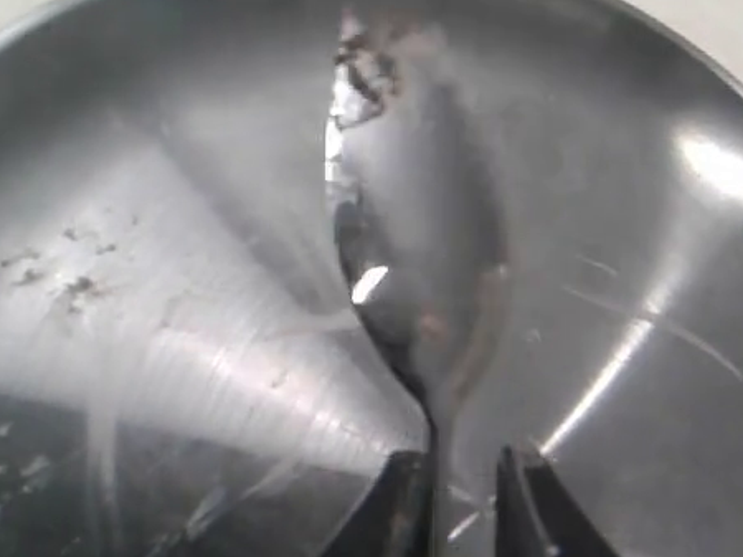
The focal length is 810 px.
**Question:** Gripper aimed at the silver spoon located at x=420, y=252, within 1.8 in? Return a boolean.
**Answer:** true

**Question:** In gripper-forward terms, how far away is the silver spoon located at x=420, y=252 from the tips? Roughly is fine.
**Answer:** 0.07 m

